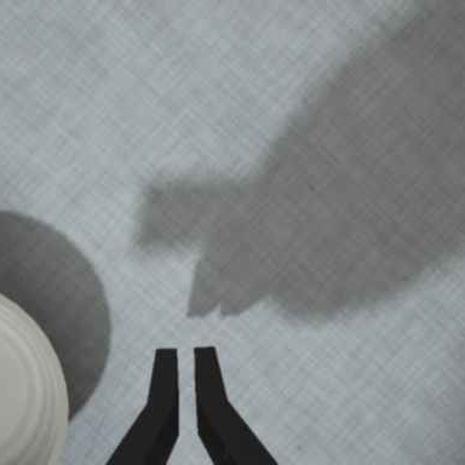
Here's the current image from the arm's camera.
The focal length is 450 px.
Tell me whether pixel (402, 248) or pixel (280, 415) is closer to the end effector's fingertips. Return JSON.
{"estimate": "pixel (280, 415)"}
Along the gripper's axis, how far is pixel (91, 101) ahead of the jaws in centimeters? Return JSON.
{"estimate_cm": 6.9}
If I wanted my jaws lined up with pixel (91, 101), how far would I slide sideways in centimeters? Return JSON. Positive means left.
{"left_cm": 3.5}
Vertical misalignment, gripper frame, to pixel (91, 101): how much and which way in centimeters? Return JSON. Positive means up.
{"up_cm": 7.2}
